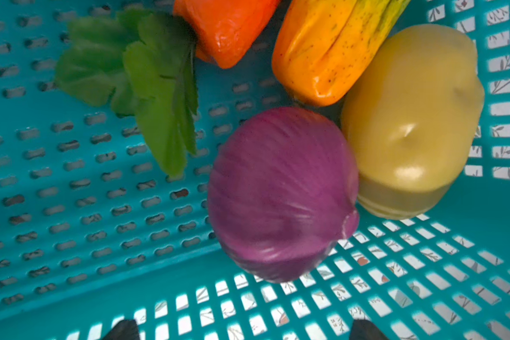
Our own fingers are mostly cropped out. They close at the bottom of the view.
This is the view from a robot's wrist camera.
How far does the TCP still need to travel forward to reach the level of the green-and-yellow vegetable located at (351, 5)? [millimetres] Approximately 73 millimetres.
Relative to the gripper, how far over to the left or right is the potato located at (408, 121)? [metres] That's 0.074 metres to the right.
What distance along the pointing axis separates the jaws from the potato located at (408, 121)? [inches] About 2.4 inches.
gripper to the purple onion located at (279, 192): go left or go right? Right for the purple onion located at (279, 192).
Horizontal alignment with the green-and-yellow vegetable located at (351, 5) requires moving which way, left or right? Right, I think.
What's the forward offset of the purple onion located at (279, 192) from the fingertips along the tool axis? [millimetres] Estimated 31 millimetres.
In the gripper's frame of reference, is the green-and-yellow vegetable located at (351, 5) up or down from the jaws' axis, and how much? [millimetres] Move 92 millimetres up.
